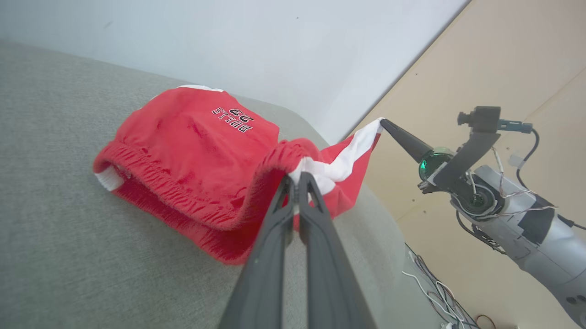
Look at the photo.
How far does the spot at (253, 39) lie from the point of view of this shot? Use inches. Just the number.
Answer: 22.2
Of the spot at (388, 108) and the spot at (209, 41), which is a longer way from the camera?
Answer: spot at (388, 108)
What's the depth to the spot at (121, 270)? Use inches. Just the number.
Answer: 5.8
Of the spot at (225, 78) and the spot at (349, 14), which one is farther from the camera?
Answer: spot at (349, 14)
